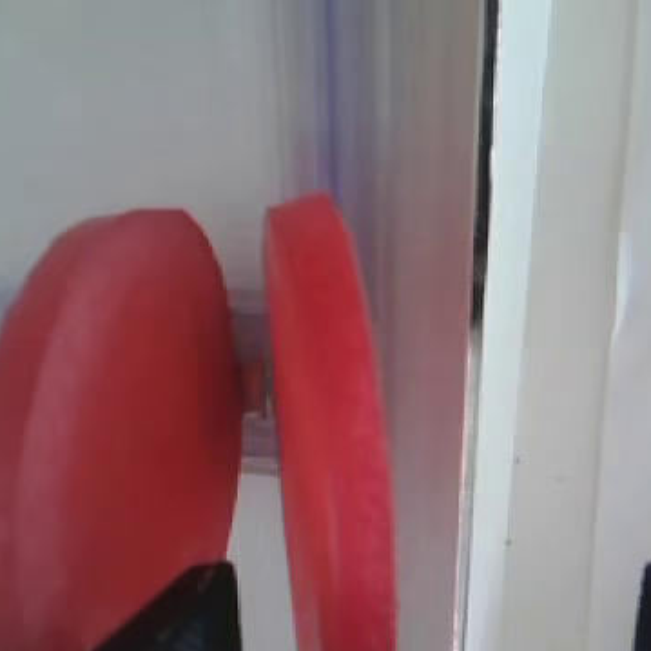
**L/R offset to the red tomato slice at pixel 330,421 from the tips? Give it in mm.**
left by 12

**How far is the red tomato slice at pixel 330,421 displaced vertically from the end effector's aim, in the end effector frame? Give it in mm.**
up by 32

